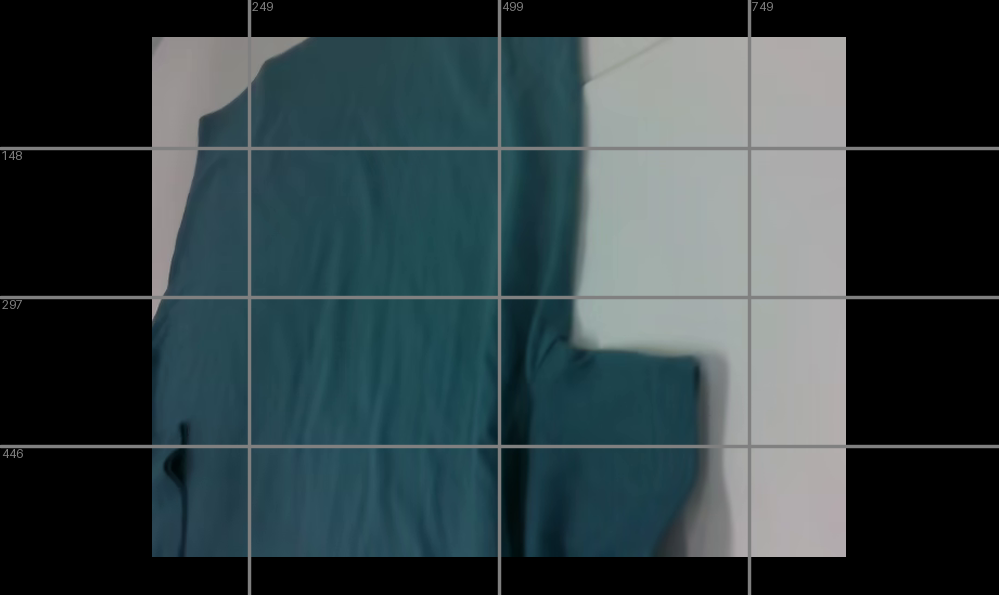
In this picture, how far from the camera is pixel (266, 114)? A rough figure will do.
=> 28 in.
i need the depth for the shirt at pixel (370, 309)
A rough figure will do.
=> 18 in.
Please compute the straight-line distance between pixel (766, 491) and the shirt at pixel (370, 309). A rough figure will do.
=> 11 in.
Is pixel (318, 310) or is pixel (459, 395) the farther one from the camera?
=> Pixel (318, 310).
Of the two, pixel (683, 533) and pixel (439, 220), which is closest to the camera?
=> Pixel (683, 533).
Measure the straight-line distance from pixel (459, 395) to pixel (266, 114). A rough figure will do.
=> 19 in.
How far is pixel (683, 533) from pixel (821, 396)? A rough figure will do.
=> 3 in.
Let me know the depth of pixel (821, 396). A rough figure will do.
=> 10 in.
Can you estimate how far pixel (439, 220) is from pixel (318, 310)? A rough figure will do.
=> 5 in.
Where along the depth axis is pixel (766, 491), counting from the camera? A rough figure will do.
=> 10 in.
